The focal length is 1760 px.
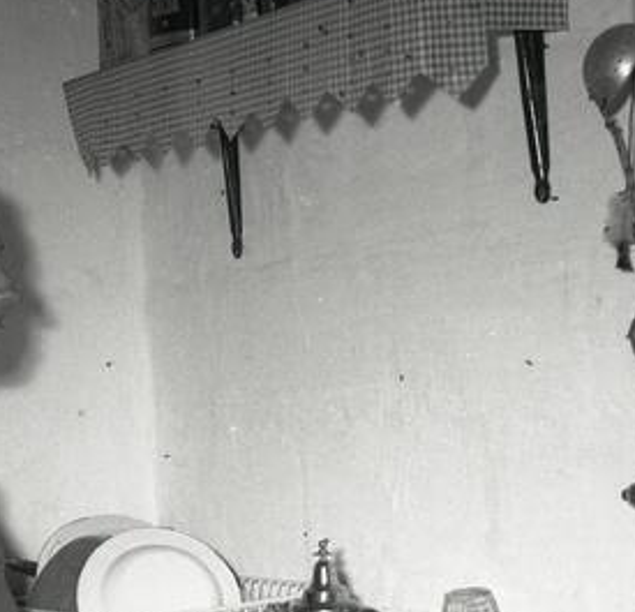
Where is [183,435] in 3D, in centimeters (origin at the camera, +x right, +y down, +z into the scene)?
(-20, 20, 268)

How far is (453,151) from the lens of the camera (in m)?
2.18

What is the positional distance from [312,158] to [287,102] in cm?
23

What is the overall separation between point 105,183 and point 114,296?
0.57 feet

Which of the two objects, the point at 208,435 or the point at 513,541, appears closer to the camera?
the point at 513,541

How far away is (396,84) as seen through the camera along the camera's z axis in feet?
6.51

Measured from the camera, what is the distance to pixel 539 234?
6.75ft

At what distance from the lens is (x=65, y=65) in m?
2.72

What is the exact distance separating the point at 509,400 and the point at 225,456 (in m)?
0.63

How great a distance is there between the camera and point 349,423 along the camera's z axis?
2.35 metres

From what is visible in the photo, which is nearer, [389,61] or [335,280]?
[389,61]

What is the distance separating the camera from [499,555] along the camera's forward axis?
6.93 ft

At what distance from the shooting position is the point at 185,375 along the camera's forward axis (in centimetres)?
268

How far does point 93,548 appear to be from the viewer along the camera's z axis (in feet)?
7.45

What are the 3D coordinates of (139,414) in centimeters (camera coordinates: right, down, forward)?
(-28, 17, 275)

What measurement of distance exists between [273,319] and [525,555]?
23.1 inches

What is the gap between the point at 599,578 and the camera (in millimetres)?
1972

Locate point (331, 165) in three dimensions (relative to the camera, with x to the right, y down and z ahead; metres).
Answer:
(0.02, -0.19, 2.38)

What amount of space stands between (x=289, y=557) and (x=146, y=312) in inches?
20.1

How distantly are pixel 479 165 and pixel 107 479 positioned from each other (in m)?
0.88

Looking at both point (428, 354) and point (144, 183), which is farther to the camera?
point (144, 183)
